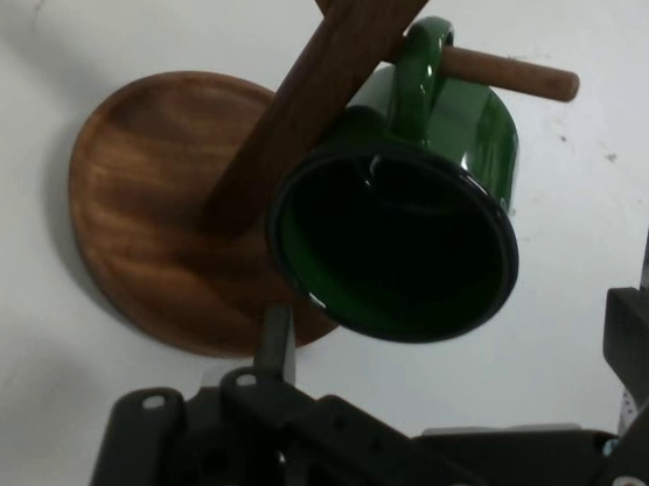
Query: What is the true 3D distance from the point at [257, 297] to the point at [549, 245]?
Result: approx 21.9 centimetres
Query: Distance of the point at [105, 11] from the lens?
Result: It's 36.6 centimetres away.
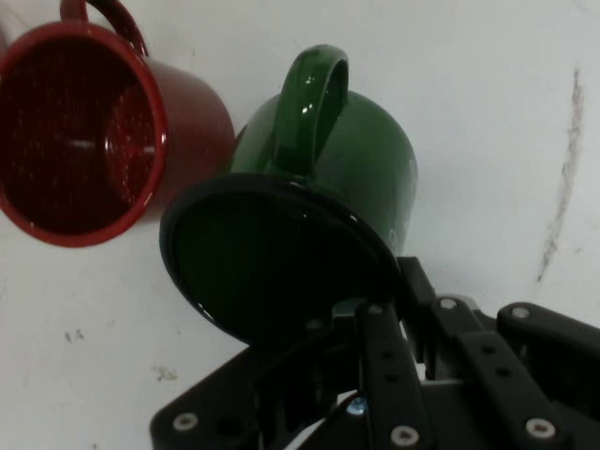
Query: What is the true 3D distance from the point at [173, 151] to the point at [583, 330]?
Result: approx 17.1 centimetres
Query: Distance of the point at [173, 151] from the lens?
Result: It's 24.3 centimetres away.
